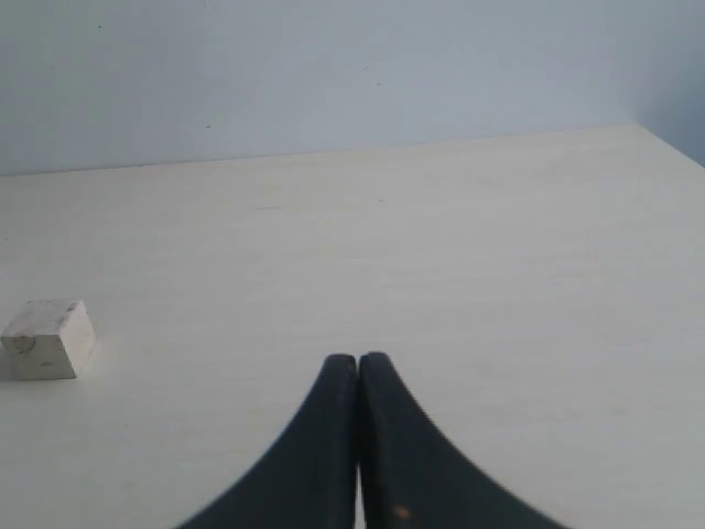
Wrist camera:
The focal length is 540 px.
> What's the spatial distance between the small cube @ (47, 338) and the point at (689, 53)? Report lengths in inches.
28
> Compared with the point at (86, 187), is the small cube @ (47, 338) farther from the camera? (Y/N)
N.
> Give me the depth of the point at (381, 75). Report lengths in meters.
0.64
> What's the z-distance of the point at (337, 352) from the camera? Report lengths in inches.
15
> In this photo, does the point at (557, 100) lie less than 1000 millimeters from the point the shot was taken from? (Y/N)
Y.
